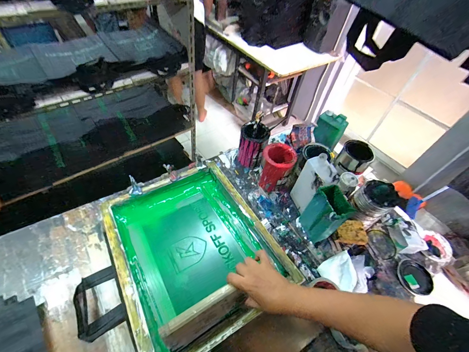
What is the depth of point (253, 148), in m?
0.823
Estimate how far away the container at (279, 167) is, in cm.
80.1
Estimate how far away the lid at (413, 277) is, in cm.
69.6
